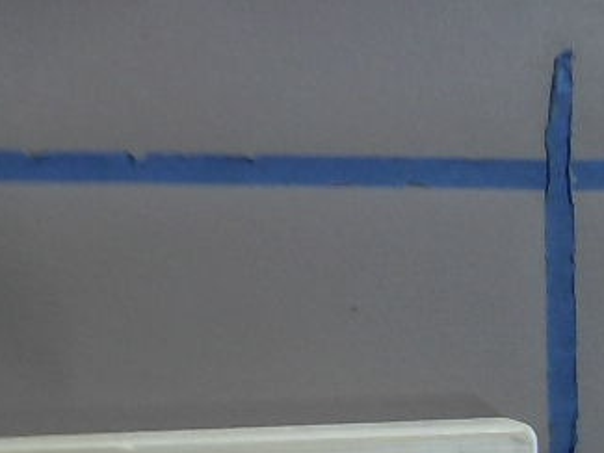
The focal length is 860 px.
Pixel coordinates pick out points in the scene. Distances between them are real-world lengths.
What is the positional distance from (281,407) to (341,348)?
25 millimetres

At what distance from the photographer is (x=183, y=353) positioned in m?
0.25

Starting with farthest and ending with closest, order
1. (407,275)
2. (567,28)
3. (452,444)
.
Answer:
1. (567,28)
2. (407,275)
3. (452,444)

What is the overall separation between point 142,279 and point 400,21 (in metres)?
0.11

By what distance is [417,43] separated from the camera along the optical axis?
0.900 feet

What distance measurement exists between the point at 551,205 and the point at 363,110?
0.214 feet

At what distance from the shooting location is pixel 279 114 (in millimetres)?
263

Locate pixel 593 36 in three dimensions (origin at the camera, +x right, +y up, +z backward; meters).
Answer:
(0.090, 0.059, -0.287)

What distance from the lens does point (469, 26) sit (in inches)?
10.97

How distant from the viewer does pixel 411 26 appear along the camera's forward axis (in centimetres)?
27.5

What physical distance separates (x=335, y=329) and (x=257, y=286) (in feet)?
0.09

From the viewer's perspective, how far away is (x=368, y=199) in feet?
0.87

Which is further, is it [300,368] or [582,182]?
[582,182]

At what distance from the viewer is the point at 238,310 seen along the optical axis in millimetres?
253

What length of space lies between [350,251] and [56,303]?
88 mm

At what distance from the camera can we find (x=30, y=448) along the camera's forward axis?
220 millimetres

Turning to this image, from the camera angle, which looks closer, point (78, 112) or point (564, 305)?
point (78, 112)

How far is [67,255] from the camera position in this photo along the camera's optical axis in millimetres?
244

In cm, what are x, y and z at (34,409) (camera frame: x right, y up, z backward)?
(-7.6, -5.2, -23.6)

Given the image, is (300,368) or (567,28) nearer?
(300,368)

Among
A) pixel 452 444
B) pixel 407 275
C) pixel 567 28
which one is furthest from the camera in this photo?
pixel 567 28

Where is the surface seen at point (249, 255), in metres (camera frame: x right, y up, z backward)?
(-0.015, -0.009, -0.256)
